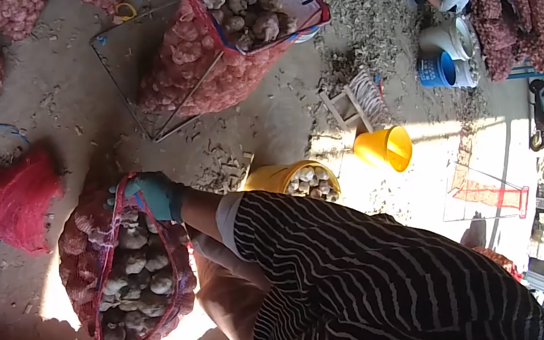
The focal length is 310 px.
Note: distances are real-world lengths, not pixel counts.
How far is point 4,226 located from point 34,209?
15.1 centimetres

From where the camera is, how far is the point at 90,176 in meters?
0.950

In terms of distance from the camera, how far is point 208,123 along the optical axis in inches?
48.79

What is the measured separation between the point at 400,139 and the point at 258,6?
104.8cm

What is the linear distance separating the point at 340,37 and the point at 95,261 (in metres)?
1.585

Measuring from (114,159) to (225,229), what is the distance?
30.33 inches

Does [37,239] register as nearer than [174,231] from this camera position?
No

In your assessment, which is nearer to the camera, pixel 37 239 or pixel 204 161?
pixel 37 239

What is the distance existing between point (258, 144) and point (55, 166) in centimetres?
83.9

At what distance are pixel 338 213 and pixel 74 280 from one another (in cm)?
48.5

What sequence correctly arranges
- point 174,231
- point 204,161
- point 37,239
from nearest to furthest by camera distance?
point 174,231, point 37,239, point 204,161

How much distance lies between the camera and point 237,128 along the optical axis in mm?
1308

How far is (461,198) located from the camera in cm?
243.6

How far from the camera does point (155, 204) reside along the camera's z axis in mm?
511

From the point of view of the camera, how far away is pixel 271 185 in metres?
1.127

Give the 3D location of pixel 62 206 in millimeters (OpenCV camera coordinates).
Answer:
(-744, 130, 935)

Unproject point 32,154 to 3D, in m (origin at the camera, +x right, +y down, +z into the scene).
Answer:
(-0.791, -0.061, 0.823)

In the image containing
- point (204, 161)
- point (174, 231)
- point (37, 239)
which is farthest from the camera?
point (204, 161)

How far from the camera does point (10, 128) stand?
0.820m

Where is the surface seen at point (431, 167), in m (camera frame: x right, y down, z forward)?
(1.218, -0.025, 2.154)

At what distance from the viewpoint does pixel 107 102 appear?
1019 millimetres

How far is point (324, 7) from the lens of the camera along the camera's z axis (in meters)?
0.688
